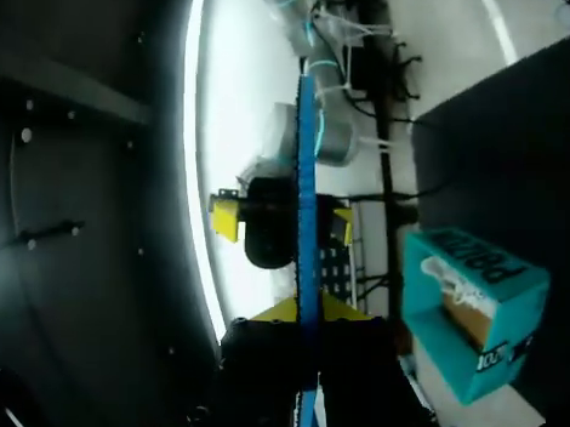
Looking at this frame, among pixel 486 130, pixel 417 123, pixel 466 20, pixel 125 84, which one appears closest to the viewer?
pixel 486 130

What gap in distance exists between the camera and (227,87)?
3.03 metres

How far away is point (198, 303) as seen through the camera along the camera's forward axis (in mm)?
3099

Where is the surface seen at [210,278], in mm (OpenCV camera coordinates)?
(-929, 801, 3011)

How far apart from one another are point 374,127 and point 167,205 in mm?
2777

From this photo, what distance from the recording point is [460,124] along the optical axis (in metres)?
0.52

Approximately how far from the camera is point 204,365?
3231 millimetres

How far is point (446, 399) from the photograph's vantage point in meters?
1.70

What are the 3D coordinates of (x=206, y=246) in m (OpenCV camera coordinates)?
(-1.059, 0.454, 3.337)

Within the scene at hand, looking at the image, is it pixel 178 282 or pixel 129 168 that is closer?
pixel 129 168

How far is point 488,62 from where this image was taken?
0.98 metres

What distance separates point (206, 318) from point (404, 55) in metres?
3.81

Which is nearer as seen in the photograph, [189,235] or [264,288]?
[189,235]

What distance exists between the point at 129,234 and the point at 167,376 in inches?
76.88

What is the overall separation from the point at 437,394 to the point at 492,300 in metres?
2.81

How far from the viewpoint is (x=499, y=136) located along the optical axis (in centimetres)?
38.1

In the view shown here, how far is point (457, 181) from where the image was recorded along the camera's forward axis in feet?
1.90
